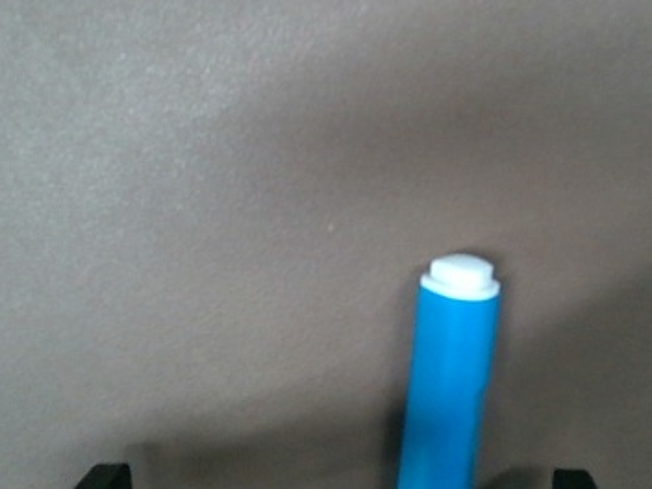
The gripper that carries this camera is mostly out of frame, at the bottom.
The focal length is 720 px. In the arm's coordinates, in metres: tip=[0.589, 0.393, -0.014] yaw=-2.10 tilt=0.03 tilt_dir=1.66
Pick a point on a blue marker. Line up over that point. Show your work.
Blue marker: pixel (447, 465)
Where the gripper would land: (350, 486)
Error right in the image: about 0.021 m
Error up in the image: about 0.013 m
Image right, in the arm's axes = (cos(yaw), sin(yaw)) = (cos(-2.10), sin(-2.10)) = (-0.505, -0.863)
Image up, in the arm's axes = (-sin(yaw), cos(yaw)) = (0.863, -0.505)
Move = error right * image right + error up * image up = 0.021 * (-0.505, -0.863) + 0.013 * (0.863, -0.505) = (0.001, -0.025) m
Goal = tip + move = (0.589, 0.393) + (0.001, -0.025) = (0.590, 0.368) m
Length of the move = sqrt(0.001^2 + (-0.025)^2) = 0.025 m
Already lined up (within 0.02 m)? 0.025 >= 0.02, so no
